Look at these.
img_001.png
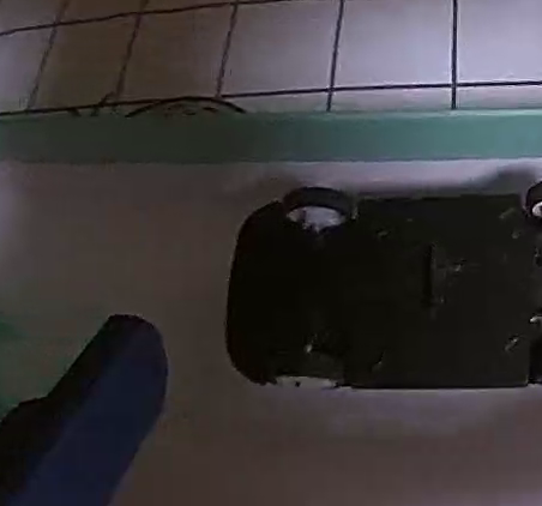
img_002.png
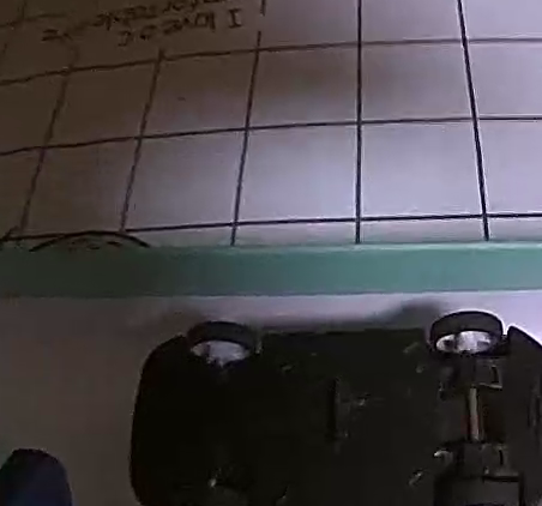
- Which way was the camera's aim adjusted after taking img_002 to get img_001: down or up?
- down
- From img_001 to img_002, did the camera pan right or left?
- right
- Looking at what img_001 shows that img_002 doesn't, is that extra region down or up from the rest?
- down
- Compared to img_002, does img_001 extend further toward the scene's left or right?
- left
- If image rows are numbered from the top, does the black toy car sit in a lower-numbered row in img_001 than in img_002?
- yes
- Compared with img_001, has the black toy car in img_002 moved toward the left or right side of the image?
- left
